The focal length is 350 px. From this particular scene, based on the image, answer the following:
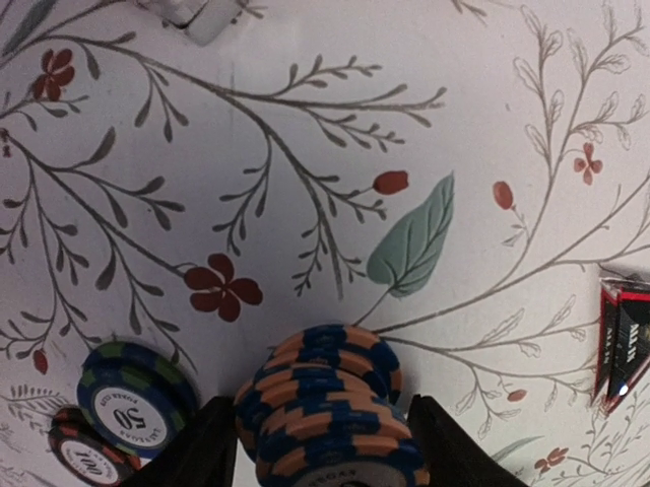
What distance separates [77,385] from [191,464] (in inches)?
2.10

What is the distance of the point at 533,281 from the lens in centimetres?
8.8

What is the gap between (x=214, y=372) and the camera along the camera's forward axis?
0.296ft

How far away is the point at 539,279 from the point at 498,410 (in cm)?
5.0

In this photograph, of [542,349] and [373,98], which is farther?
[542,349]

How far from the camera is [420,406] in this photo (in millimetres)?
87

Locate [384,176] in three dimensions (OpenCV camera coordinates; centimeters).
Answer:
(1.4, -1.5, 7.9)

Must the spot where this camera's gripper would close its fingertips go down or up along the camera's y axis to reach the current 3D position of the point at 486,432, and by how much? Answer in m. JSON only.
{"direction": "down", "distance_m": 0.019}

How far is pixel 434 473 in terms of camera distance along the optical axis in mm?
72

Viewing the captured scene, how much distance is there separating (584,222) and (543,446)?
100 mm

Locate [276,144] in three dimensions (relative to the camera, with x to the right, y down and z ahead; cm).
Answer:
(-1.0, -2.1, 7.6)

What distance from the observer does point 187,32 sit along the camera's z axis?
0.07 meters

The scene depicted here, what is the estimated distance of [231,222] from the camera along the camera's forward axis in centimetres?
8.0

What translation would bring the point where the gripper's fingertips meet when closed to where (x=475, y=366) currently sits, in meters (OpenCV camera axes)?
(0.047, -0.013, 0.001)

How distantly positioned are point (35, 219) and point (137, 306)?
0.136 feet

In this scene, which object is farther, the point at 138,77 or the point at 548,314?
the point at 548,314

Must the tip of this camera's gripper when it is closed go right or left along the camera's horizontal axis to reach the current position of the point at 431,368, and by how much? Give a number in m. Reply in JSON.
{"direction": "right", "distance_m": 0.032}

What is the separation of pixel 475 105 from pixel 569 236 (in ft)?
0.16

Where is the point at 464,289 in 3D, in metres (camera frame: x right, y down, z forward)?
(0.038, 0.014, 0.087)

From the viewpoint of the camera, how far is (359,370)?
0.08 meters

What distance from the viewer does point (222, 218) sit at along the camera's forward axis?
3.13 inches

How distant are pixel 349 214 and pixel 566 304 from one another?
0.254 ft

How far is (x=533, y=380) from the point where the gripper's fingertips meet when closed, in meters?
0.07

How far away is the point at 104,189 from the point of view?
2.98 inches
